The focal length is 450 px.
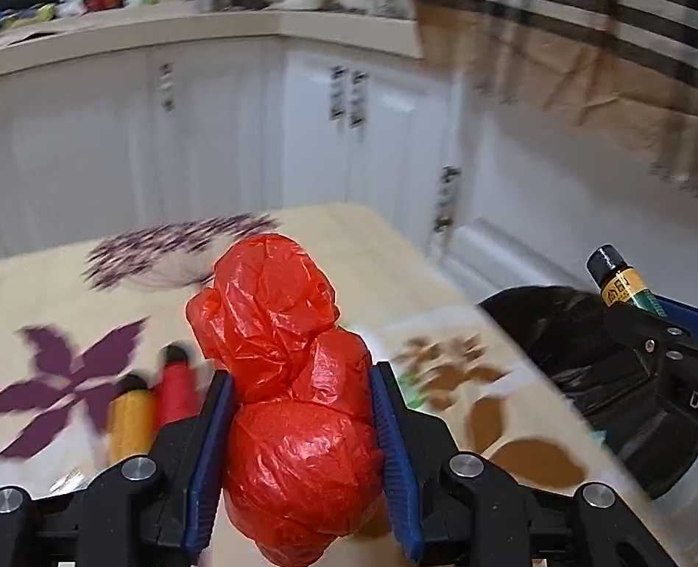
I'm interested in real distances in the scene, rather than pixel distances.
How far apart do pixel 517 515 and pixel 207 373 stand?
0.707 feet

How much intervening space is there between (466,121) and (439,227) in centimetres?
18.9

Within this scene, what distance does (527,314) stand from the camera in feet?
1.570

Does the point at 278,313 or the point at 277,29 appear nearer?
the point at 278,313

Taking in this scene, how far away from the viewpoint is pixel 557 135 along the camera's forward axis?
53.6 centimetres

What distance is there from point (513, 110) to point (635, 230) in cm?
23.9

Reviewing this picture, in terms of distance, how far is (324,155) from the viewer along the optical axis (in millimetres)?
1029

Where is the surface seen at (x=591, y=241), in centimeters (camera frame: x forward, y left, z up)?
(53.9, -32.5, 5.2)

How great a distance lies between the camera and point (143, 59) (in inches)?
33.54

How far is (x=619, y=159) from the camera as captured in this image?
0.470 meters

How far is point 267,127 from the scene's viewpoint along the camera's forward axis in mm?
1134

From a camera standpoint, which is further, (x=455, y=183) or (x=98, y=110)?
(x=98, y=110)

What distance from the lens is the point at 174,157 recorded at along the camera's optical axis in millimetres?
1031

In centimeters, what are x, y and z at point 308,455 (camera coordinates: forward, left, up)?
(9.1, 0.8, -3.6)

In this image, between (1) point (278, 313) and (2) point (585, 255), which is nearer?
(1) point (278, 313)

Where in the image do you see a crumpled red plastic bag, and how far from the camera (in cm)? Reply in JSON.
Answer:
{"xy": [295, 402], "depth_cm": 10.3}

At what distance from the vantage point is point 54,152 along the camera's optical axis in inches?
33.08

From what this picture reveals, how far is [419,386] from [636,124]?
1.234 feet
